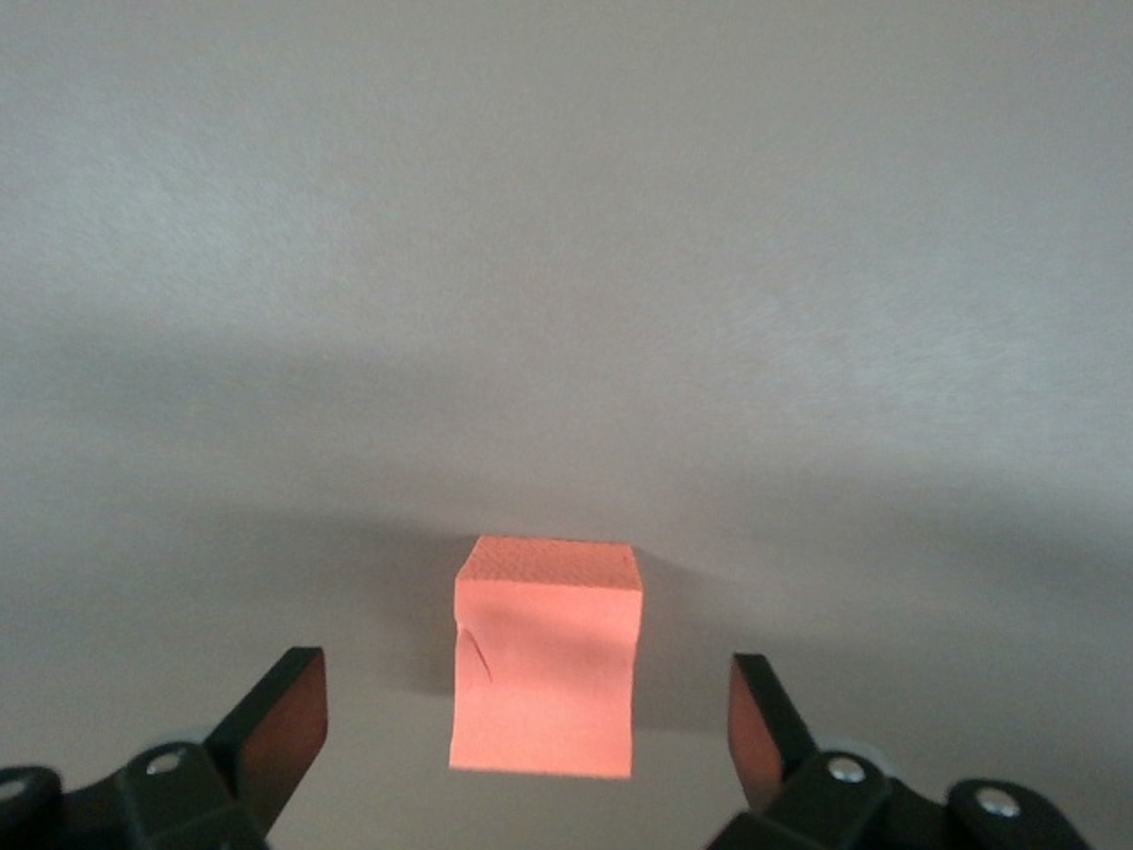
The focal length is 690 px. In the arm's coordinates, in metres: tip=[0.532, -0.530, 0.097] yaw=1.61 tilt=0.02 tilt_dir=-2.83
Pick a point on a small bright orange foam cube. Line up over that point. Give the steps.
Small bright orange foam cube: pixel (546, 657)
Going straight down, the gripper lands at: (539, 623)
Error right in the picture ≈ 0.002 m
Error up in the picture ≈ -0.011 m
Picture right, in the arm's axes = (cos(yaw), sin(yaw)) = (cos(1.61), sin(1.61)) = (-0.039, 0.999)
Picture up, in the arm's axes = (-sin(yaw), cos(yaw)) = (-0.999, -0.039)
Move = error right × picture right + error up × picture up = 0.002 × (-0.039, 0.999) + (-0.011) × (-0.999, -0.039) = (0.011, 0.002) m
Goal = tip + move = (0.532, -0.530) + (0.011, 0.002) = (0.543, -0.528) m
Distance to move = √(0.011² + 0.002²) = 0.011 m
Lined up to begin with (within 0.02 m)? 0.011 < 0.02, so yes
